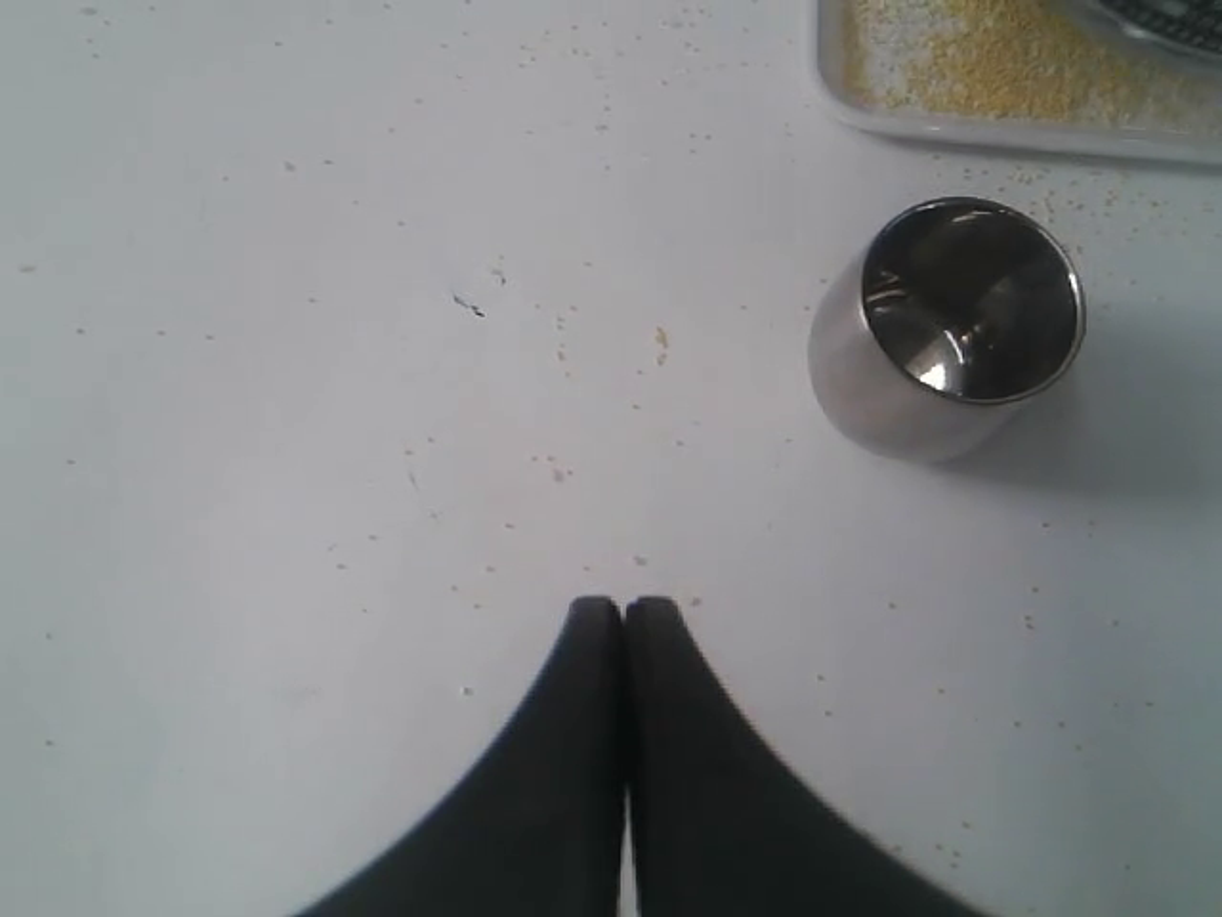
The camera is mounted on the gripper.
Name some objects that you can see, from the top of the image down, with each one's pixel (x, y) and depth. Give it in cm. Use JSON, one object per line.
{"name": "clear plastic tray", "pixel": [839, 48], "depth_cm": 38.3}
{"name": "silver metal cup", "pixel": [959, 314], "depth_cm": 32.8}

